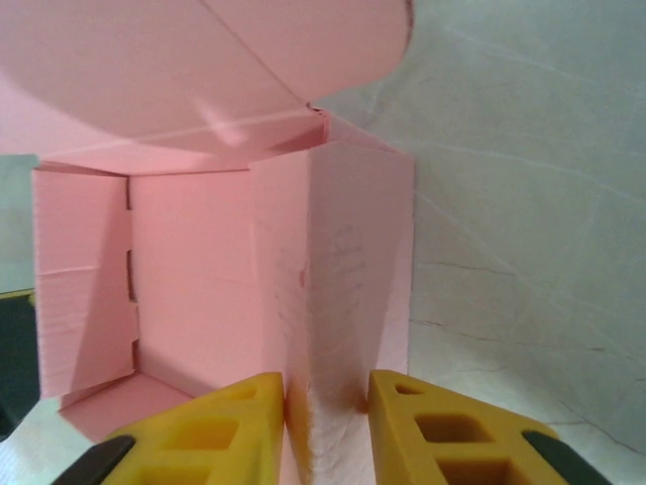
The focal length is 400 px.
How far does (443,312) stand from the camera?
107 mm

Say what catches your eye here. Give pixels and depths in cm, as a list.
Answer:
- box [342, 284]: 8.4 cm

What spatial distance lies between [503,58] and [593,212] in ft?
0.133

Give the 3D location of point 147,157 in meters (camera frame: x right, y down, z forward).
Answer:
(-0.063, -0.032, 0.145)

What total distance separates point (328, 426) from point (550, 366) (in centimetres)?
5.4

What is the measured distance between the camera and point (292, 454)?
0.293 ft

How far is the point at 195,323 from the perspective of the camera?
17.2cm

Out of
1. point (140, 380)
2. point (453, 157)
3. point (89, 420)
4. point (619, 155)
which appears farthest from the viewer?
point (140, 380)

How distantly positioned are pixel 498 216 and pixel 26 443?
42.7 centimetres

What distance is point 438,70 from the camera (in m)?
0.101

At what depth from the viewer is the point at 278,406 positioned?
82mm

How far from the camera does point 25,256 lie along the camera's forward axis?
298 mm

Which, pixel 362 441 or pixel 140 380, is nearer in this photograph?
pixel 362 441

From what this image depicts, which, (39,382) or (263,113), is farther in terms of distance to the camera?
(39,382)

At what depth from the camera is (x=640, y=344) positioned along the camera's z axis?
3.23 inches

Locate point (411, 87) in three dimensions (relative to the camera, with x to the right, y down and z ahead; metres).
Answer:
(0.025, -0.042, 0.106)

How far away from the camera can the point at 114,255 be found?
0.637 ft

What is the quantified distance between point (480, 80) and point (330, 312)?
6.6 cm
